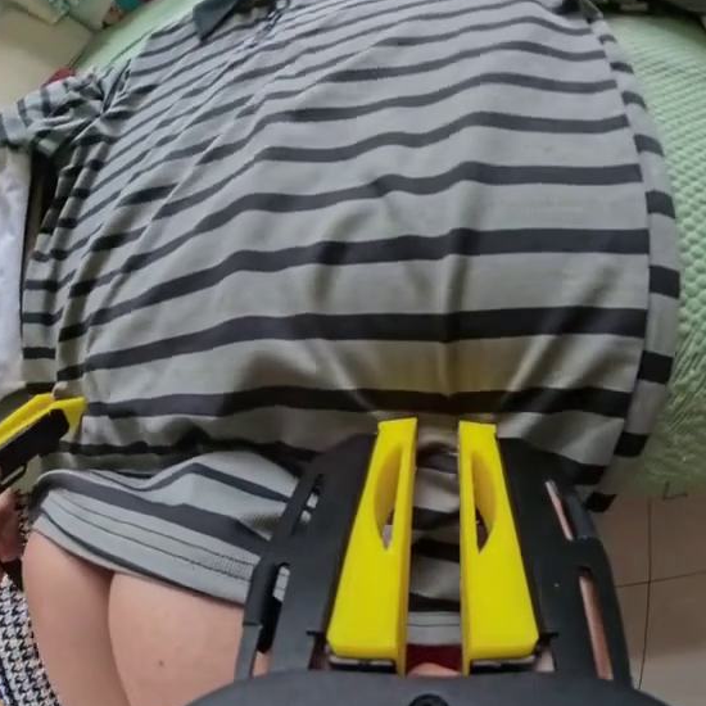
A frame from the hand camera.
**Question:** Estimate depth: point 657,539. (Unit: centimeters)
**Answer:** The camera is 37.1 centimeters from point 657,539.

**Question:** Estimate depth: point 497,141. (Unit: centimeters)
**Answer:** The camera is 14.7 centimeters from point 497,141.

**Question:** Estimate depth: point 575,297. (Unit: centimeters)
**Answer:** The camera is 11.9 centimeters from point 575,297.

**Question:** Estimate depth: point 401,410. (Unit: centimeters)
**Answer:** The camera is 15.1 centimeters from point 401,410.

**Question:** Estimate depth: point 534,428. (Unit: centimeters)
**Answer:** The camera is 12.5 centimeters from point 534,428.

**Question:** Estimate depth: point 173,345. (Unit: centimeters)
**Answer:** The camera is 20.1 centimeters from point 173,345.

